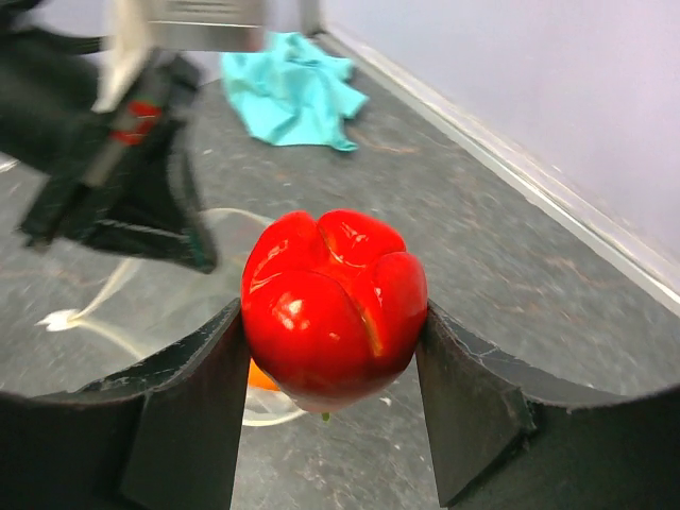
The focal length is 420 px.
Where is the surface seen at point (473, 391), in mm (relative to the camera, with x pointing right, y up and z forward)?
(26, -27, 81)

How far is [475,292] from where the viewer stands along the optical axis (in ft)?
1.68

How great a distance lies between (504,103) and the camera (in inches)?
24.03

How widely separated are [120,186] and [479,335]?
41.5 centimetres

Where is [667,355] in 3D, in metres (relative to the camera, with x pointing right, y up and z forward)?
(0.377, -0.114, 0.472)

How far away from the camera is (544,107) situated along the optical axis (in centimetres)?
56.2

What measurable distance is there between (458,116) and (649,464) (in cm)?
70.1

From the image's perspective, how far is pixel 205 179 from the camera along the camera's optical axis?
0.61 meters

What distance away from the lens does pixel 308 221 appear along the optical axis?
130 millimetres

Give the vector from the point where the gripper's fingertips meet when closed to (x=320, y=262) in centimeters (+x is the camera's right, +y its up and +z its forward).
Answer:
(-0.4, 1.5, -2.7)

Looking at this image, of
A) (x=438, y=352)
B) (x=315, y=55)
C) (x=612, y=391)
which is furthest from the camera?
(x=315, y=55)

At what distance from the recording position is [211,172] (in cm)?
61.4

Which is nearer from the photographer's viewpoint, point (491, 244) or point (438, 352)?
point (438, 352)

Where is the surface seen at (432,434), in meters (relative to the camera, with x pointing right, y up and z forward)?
(0.026, -0.050, 0.116)

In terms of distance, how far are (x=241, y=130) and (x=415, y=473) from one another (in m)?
0.54

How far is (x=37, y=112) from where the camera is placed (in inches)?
6.38

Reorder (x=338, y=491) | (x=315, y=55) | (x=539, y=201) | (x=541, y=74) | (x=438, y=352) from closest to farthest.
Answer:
1. (x=438, y=352)
2. (x=338, y=491)
3. (x=541, y=74)
4. (x=539, y=201)
5. (x=315, y=55)

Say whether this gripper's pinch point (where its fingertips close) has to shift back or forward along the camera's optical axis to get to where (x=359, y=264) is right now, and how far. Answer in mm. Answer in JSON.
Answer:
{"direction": "back", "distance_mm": 27}

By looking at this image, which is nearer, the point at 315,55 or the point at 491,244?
the point at 491,244

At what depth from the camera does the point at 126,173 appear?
18.0 cm

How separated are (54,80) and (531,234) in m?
0.55

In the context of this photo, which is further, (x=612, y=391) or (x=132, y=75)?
(x=612, y=391)

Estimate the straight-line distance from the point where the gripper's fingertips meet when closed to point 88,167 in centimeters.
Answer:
11.5

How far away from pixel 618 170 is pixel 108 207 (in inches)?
22.68

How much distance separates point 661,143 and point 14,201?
2.740 feet

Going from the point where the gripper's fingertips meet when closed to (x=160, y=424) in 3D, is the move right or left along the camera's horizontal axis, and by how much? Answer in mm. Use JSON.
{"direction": "left", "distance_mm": 27}

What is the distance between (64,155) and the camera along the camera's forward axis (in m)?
0.16
